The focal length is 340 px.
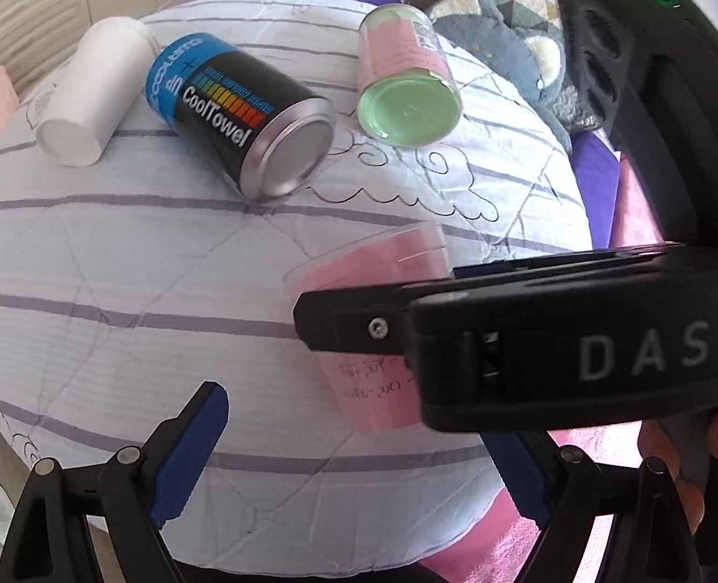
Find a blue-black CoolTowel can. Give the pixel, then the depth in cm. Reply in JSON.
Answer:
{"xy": [247, 109], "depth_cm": 12.7}

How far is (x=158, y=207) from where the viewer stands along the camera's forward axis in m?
0.158

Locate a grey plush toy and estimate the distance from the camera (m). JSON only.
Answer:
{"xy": [529, 55], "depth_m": 0.591}

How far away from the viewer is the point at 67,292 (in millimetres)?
126

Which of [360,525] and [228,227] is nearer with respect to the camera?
[360,525]

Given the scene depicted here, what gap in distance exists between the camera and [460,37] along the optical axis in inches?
24.84

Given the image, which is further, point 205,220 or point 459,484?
point 205,220

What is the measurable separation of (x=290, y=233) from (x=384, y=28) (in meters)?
0.175

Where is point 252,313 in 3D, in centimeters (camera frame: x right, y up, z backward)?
(-4.9, -1.0, -15.0)

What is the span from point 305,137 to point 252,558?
19.7 centimetres

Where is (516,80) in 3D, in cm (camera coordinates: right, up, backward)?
(38.3, 50.8, -62.5)

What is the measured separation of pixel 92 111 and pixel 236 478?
21.3 cm

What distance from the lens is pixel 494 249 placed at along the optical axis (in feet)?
0.664

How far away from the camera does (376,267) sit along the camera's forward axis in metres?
0.114

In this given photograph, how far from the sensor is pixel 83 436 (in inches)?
4.11

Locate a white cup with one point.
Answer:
(89, 93)

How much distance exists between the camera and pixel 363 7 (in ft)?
1.035

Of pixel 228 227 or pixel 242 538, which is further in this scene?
pixel 228 227

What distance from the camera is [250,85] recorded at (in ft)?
0.425

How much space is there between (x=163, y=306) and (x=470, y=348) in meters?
0.143
